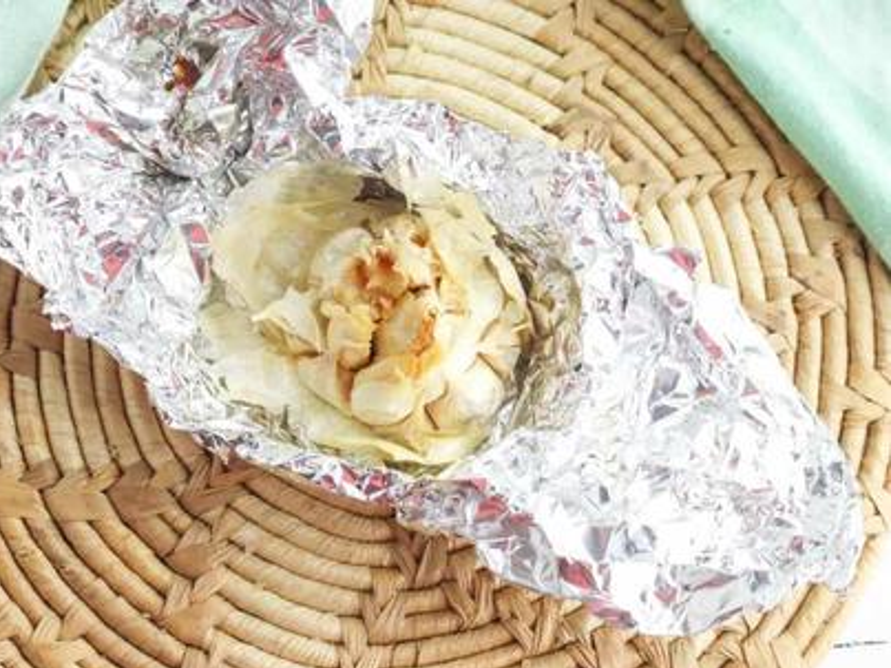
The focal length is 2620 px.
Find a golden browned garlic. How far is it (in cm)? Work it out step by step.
Position in the image: (368, 315)
Edges: (213, 239), (507, 385)
Size in pixels = √((507 - 213)² + (385 - 239)²) = 328 px
Real size ≈ 6.2 cm
Depth = focal length · real size / size in pixels = 2620 · 6.2 / 328 = 49.5 cm
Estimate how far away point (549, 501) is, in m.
0.472
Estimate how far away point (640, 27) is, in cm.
53.3
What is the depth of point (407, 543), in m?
0.508
